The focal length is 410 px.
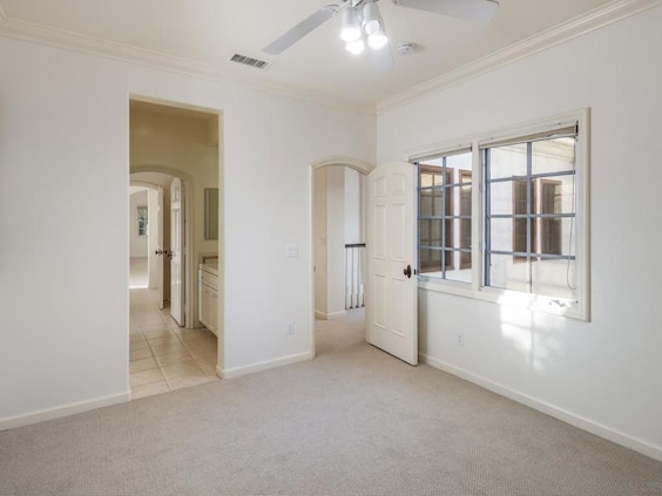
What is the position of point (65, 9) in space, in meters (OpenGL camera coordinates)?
(-1.68, 1.51, -2.59)

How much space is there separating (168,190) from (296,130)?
391 cm

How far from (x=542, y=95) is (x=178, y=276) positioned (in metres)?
4.84

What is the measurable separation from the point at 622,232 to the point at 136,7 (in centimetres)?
337

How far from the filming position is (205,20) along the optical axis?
2.72 metres

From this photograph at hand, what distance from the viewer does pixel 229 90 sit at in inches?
146

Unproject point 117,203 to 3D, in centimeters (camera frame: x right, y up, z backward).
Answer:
(-164, 34, -315)

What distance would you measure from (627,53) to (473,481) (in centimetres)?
273

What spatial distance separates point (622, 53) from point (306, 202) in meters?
2.75

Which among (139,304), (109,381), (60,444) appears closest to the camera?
(60,444)

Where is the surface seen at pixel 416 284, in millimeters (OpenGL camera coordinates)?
(840, -358, -3980)

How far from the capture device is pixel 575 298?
287 cm

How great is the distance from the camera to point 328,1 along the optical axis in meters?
2.48

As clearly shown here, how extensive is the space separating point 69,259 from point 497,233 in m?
3.40

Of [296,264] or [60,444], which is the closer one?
[60,444]

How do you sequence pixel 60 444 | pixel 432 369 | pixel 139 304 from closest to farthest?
pixel 60 444 → pixel 432 369 → pixel 139 304

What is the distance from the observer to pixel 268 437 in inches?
106

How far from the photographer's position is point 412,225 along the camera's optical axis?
157 inches

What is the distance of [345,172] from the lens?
6341 millimetres

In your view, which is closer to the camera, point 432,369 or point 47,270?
point 47,270

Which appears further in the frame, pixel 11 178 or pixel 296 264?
pixel 296 264

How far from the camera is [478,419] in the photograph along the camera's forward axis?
2910 mm

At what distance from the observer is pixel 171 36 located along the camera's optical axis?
2.96 m
